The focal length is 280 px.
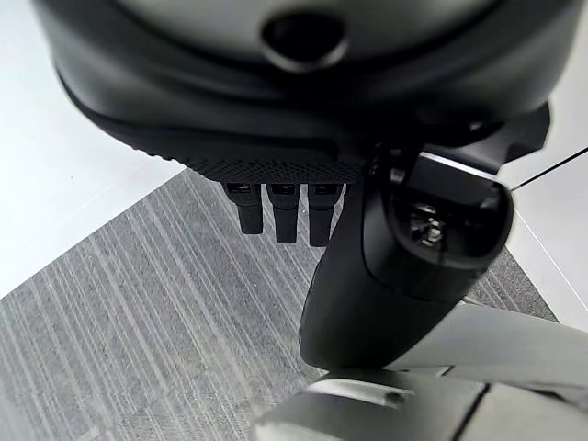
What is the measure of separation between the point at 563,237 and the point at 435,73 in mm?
422

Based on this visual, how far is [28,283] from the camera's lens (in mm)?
647

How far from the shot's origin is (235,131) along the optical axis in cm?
6.2

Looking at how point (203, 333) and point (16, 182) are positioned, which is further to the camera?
point (203, 333)

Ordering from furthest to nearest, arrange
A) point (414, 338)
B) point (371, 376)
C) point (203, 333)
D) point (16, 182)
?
point (203, 333), point (16, 182), point (371, 376), point (414, 338)

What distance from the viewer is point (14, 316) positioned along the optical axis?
0.648 metres

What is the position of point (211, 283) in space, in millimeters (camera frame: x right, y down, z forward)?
(-201, 107, 584)

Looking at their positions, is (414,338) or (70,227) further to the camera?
(70,227)

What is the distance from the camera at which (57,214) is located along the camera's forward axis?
567 millimetres

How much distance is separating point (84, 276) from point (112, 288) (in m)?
0.076

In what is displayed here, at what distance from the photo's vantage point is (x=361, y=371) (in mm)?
95

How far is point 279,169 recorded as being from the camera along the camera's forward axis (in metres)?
0.080

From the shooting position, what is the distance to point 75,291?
62.7cm

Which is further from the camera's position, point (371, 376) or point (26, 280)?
point (26, 280)

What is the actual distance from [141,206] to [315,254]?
40.4 cm

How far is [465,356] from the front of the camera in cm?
10.2

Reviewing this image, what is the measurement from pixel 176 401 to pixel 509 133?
718mm

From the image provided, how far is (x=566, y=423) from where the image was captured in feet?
0.181

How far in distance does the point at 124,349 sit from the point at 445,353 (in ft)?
2.298

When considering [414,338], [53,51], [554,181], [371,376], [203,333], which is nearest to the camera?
[53,51]

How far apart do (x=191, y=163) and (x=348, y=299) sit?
2.22 inches

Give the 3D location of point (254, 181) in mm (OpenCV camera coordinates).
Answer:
(-18, -17, 94)

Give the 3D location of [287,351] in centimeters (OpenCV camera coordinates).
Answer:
(-4.1, 23.7, 55.5)
